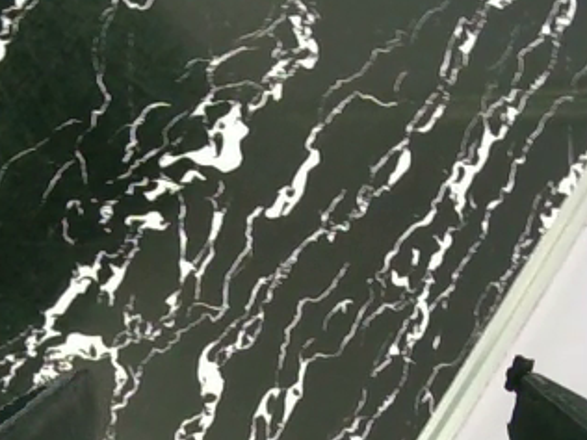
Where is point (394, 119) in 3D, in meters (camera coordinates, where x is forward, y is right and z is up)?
(0.491, 0.067, 0.066)

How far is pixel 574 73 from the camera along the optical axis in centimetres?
57.7

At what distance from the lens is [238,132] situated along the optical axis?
433 mm

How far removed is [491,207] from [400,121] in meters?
0.108

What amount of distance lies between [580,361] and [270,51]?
0.357 m

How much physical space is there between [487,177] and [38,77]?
0.321 m

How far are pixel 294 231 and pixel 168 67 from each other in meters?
0.124

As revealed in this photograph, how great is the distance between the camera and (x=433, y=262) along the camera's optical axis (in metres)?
0.522

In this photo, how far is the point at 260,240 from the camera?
0.448 metres

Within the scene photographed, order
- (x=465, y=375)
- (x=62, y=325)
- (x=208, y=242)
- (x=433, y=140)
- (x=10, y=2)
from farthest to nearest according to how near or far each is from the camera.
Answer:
(x=465, y=375) → (x=433, y=140) → (x=208, y=242) → (x=62, y=325) → (x=10, y=2)

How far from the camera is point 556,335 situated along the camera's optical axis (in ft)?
2.010

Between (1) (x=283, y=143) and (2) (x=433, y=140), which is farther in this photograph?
(2) (x=433, y=140)

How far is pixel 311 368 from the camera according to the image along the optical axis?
477 millimetres

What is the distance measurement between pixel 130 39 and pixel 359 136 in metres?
0.158

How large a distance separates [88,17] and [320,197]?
0.565 ft

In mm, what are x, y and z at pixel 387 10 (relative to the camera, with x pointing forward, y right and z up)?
(479, 60, 133)

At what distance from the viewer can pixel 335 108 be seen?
466 mm

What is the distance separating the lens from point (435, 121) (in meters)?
0.509

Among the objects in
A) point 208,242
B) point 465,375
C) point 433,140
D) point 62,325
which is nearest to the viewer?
point 62,325

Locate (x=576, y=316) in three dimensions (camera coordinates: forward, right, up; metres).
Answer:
(0.611, 0.242, -0.083)

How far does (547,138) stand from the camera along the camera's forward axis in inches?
22.42

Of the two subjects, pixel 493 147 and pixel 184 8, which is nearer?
pixel 184 8

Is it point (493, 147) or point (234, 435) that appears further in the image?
point (493, 147)
